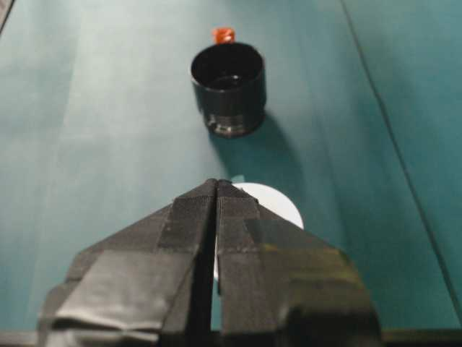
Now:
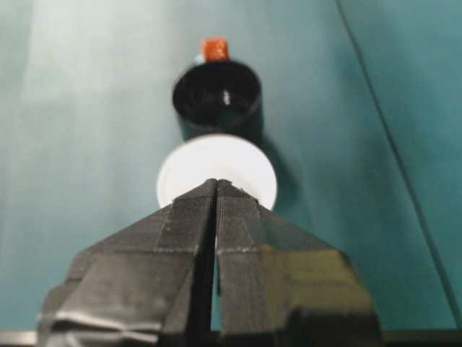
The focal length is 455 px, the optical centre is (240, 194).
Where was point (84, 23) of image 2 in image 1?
[121, 72]
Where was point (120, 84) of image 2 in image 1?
[152, 127]
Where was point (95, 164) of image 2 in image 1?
[125, 201]
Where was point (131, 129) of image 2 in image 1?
[160, 169]
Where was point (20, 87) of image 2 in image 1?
[59, 128]
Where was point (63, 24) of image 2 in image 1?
[101, 72]
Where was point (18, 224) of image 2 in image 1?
[50, 255]
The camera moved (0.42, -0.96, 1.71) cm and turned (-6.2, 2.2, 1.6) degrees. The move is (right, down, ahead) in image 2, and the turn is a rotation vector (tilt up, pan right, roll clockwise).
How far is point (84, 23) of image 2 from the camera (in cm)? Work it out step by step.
Same point in image 1: (121, 72)
Lens distortion: small
With the camera's turn undone = (121, 72) rotated by (6.2, -2.2, -1.6) degrees = (93, 20)
Shift in x = 93 - 84 = 9 px, too small to triangulate
Estimated depth ~ 49.9 cm
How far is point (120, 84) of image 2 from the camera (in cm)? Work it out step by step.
Same point in image 1: (152, 127)
Lens distortion: small
With the camera's turn undone = (152, 127) rotated by (6.2, -2.2, -1.6) degrees = (129, 78)
Shift in x = 129 - 120 = 9 px, too small to triangulate
Estimated depth ~ 44.7 cm
